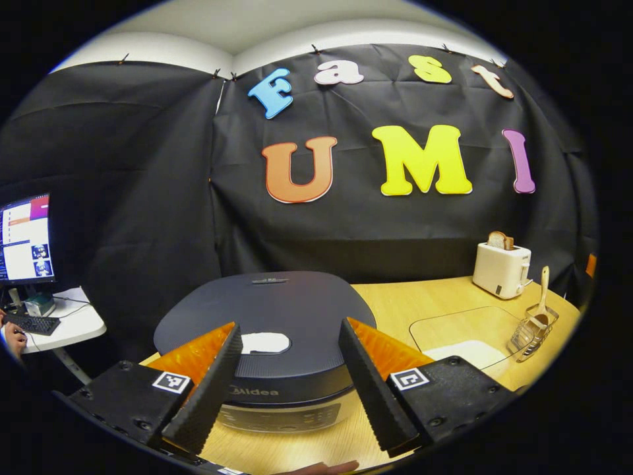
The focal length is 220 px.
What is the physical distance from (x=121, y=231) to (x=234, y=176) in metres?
0.538

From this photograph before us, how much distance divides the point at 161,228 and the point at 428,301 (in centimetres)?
98.3

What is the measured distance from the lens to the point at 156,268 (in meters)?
0.646

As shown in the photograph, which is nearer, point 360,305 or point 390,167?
point 360,305

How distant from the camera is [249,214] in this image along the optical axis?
30.77 inches

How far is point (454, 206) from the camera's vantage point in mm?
592

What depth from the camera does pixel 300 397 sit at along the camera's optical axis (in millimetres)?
107

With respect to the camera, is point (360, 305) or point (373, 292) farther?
point (373, 292)

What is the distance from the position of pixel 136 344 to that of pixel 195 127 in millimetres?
1161

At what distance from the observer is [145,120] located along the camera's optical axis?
1.713 ft

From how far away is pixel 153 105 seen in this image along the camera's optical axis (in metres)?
0.528

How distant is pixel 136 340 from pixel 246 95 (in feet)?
4.663

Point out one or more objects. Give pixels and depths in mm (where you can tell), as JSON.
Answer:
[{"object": "wooden desk", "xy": [401, 303], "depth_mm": 537}, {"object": "wooden spoon", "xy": [544, 290]}, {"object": "monitor", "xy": [18, 239]}, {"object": "rice cooker", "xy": [269, 330]}, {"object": "white toaster", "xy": [502, 267]}, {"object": "wire holder", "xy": [533, 333]}]

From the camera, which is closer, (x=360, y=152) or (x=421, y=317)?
(x=421, y=317)

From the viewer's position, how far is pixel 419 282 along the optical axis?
68.2cm

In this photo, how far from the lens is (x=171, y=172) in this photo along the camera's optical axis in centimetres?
68.1

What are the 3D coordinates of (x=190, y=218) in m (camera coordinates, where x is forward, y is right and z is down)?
(0.762, -0.528, -0.092)

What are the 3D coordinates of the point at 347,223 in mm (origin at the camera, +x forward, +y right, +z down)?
(706, 105, -54)
